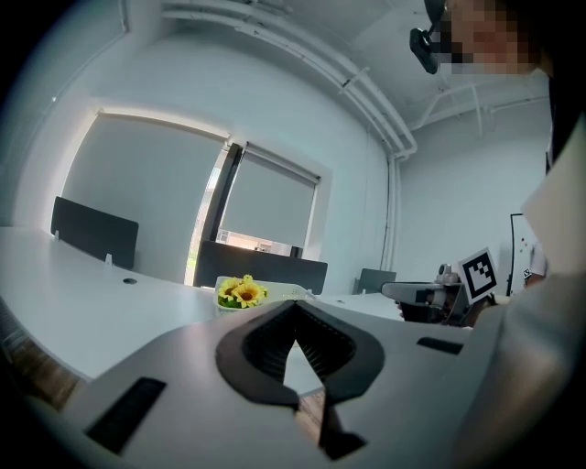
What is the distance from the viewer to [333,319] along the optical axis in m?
0.075

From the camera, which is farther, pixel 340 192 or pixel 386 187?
pixel 386 187

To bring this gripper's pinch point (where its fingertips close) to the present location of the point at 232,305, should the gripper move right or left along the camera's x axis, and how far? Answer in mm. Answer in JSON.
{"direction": "left", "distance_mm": 177}

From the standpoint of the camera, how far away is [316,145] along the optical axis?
3.389 feet

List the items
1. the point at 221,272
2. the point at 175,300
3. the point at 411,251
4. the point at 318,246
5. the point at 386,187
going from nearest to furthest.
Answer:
the point at 175,300
the point at 221,272
the point at 318,246
the point at 411,251
the point at 386,187

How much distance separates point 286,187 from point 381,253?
4.552 ft

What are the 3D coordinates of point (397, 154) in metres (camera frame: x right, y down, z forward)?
(1.547, -1.195, 1.591)

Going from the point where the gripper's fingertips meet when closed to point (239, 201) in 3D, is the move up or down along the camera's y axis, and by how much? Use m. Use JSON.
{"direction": "up", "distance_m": 0.292}

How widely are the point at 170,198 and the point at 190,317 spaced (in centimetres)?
70.5

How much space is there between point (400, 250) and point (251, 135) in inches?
83.76

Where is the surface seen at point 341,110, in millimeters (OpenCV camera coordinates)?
(568, -1457, 1243)

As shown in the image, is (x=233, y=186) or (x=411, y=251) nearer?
(x=233, y=186)

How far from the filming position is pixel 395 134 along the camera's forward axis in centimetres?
133.7

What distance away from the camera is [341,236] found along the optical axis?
114.7 centimetres

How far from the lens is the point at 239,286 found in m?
0.395

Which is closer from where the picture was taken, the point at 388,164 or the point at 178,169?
the point at 178,169

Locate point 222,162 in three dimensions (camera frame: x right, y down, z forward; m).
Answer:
(-0.528, -0.536, 0.891)

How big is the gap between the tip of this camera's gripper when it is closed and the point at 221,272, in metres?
0.664

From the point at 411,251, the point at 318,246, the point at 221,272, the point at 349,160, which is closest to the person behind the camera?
the point at 221,272

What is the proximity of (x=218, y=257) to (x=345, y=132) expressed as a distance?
165.0 centimetres

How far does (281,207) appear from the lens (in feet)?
3.559

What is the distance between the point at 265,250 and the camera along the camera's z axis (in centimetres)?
112.6

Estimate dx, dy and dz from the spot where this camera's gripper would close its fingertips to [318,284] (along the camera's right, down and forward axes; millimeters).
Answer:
(164, 292, 811)

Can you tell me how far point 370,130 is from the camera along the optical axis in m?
1.492

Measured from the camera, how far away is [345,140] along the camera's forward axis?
1.229 m

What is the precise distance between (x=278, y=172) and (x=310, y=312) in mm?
1138

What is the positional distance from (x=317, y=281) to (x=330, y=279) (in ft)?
0.777
